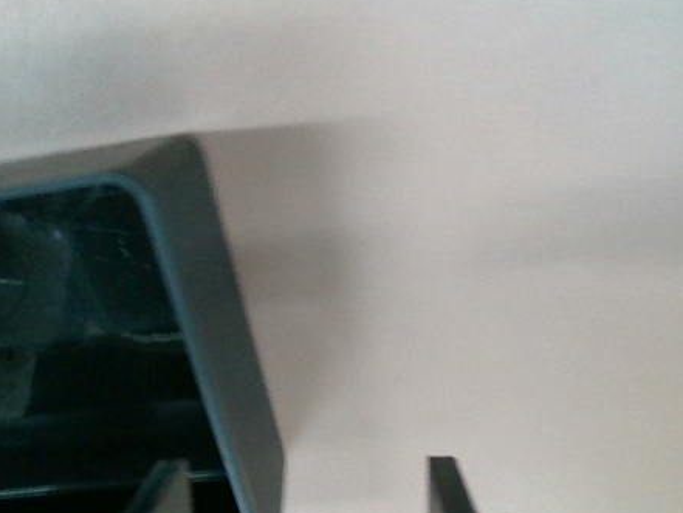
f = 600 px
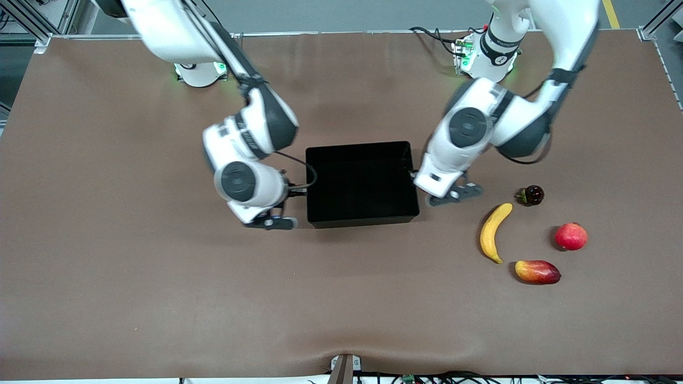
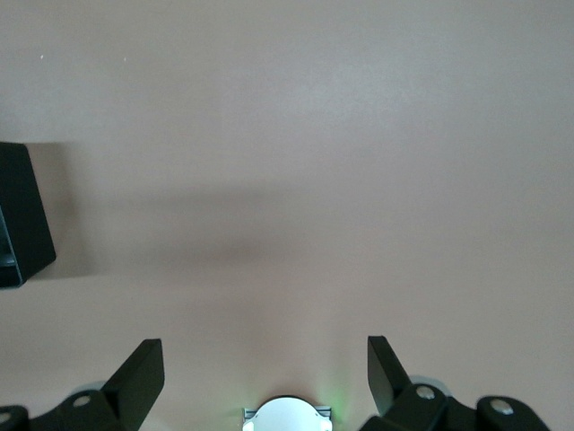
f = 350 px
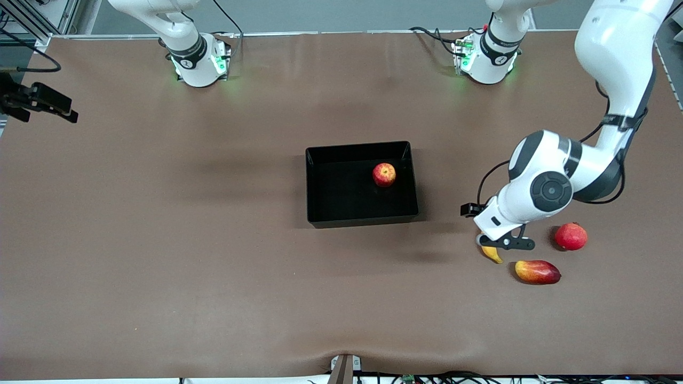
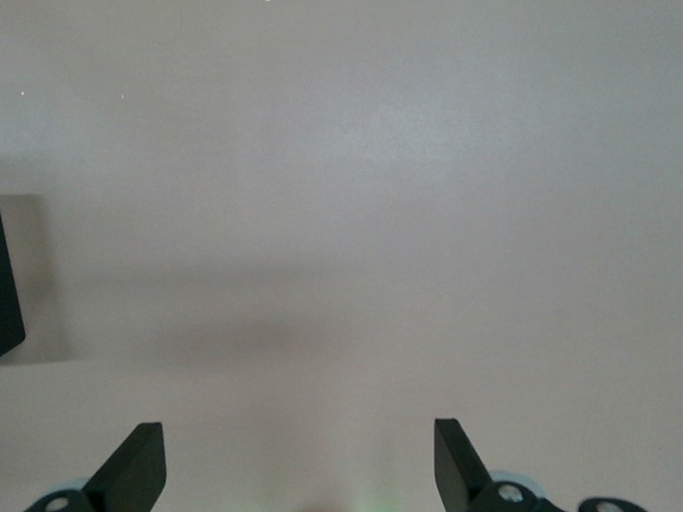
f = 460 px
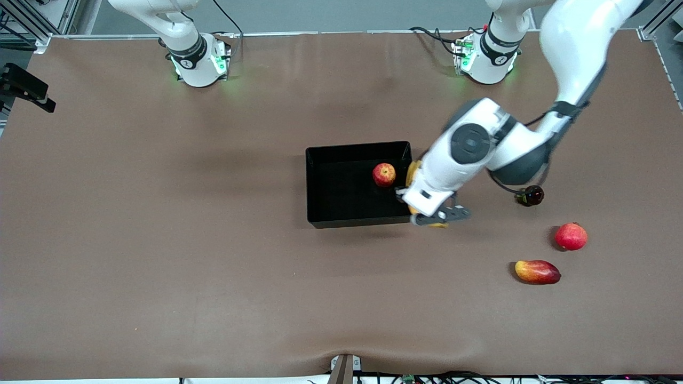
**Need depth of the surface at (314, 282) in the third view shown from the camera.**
Its depth is about 67.4 centimeters.

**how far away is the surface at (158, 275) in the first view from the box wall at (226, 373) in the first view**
Somewhere around 9.9 centimeters.

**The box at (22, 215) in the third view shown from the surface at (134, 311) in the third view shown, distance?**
About 26.2 centimeters.

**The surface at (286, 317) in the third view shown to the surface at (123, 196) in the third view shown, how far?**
approx 38.9 centimeters

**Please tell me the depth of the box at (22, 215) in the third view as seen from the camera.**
I'd estimate 57.6 centimeters.

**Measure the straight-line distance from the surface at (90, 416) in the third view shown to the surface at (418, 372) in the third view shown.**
74.9 centimeters or so.

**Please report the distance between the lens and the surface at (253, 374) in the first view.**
31.9 centimeters or so.

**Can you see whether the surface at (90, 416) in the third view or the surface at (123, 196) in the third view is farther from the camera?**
The surface at (123, 196) in the third view, I'd say.

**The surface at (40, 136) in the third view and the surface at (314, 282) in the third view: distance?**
Close to 56.8 centimeters.

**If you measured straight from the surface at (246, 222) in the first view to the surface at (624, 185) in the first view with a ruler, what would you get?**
Straight line: 19.5 centimeters.

